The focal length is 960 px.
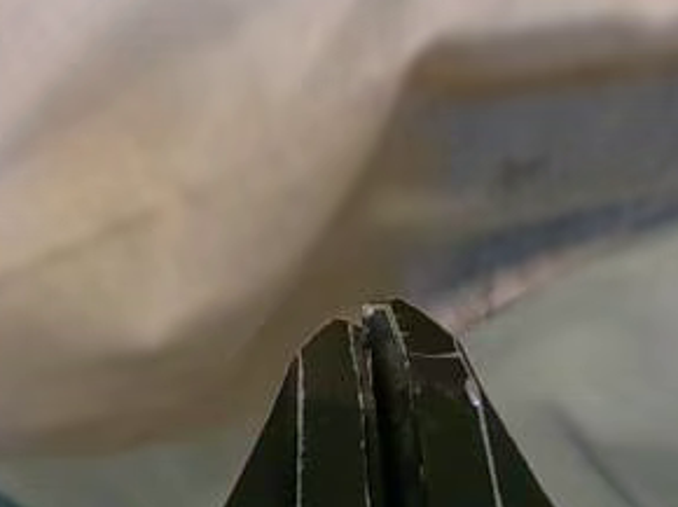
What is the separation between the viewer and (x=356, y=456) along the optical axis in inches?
3.11

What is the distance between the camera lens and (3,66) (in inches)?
5.51

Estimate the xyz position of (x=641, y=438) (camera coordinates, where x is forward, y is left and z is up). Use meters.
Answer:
(0.224, -0.070, -0.043)

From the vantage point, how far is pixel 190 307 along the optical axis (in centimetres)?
15.1

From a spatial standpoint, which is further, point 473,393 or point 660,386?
point 660,386

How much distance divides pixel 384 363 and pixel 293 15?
6.5 cm

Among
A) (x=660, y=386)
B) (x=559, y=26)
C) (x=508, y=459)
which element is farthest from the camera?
(x=660, y=386)

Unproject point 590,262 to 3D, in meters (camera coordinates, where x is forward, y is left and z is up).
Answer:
(0.220, -0.057, -0.002)

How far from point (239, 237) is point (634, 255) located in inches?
4.39

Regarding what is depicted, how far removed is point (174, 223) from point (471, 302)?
100 millimetres

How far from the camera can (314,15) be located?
0.136 meters

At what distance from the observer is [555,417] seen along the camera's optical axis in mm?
230

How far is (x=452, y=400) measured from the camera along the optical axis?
8.1 centimetres

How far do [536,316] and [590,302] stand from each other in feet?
0.041

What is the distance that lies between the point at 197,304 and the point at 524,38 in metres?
0.064

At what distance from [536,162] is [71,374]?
8.8cm

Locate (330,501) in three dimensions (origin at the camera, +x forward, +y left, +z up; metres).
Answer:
(0.075, 0.001, -0.019)

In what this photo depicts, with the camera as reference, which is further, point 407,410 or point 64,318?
point 64,318

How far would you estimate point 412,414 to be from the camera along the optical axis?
0.079 meters

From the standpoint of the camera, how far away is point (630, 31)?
0.141 meters

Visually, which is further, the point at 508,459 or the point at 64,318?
the point at 64,318

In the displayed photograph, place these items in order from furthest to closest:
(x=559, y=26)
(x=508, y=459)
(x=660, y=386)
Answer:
(x=660, y=386) → (x=559, y=26) → (x=508, y=459)

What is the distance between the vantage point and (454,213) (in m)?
0.181
